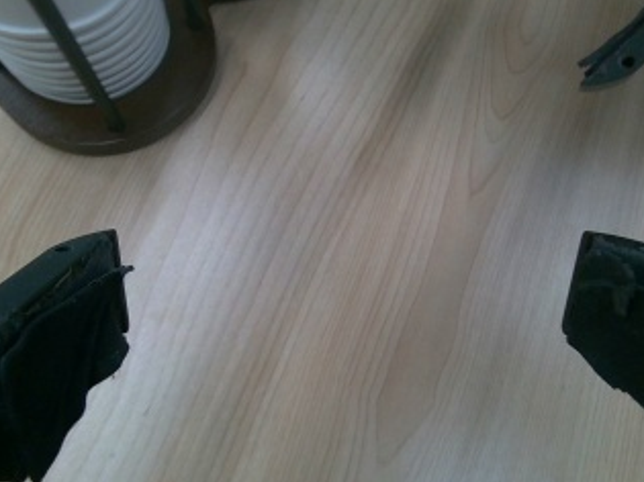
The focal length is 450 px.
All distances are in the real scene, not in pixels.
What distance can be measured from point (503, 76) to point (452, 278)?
0.115 m

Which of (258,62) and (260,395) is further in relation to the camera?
(258,62)

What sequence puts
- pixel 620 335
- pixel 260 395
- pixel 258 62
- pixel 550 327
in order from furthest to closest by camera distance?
pixel 258 62, pixel 550 327, pixel 260 395, pixel 620 335

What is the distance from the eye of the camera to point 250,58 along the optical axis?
8.81 inches

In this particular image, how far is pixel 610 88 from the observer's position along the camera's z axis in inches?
9.56

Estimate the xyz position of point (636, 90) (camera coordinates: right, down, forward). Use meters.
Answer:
(0.168, -0.080, 0.245)

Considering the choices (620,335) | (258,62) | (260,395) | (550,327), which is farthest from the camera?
(258,62)

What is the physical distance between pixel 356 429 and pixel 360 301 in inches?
2.08

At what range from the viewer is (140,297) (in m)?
0.186

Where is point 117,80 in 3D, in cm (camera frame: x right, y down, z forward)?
(-8.9, -6.9, 18.7)

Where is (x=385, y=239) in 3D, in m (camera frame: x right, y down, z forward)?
(0.029, 0.000, 0.206)

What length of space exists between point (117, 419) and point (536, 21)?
0.947 feet

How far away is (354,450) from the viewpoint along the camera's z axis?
0.589 feet

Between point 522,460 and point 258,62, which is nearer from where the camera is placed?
point 522,460

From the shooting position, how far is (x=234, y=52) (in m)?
0.224

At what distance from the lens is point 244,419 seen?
0.178 meters

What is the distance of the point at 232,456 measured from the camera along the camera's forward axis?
0.173 m

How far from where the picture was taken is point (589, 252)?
0.082 meters

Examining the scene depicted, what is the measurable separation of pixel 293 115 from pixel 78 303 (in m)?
0.165

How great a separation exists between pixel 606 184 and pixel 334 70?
14.7 centimetres

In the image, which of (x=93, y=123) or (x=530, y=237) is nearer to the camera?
(x=93, y=123)

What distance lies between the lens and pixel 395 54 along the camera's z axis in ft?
0.768

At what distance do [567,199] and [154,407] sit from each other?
0.212m
